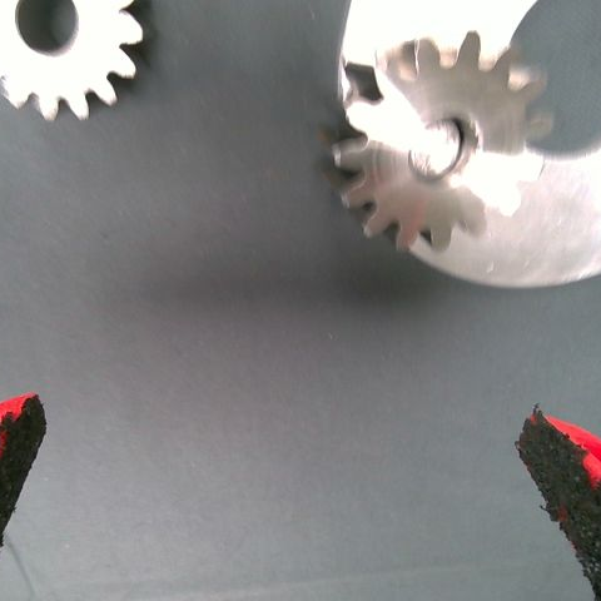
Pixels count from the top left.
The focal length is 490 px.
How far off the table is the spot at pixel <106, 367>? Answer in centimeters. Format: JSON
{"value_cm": 0.0}
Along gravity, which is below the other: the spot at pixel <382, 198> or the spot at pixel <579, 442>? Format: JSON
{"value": "spot at pixel <382, 198>"}
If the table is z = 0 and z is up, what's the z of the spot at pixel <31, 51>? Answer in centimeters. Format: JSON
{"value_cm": 2.3}
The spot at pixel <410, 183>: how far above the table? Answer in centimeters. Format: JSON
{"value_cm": 4.0}
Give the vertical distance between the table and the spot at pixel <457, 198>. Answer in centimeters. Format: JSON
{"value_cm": 4.0}
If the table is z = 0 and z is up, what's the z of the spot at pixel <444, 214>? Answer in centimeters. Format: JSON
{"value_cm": 4.0}
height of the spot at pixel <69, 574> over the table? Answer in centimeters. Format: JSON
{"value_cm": 0.0}
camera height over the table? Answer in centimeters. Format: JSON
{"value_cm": 15.6}
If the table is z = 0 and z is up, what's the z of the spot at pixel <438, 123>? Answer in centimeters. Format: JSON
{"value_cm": 3.8}
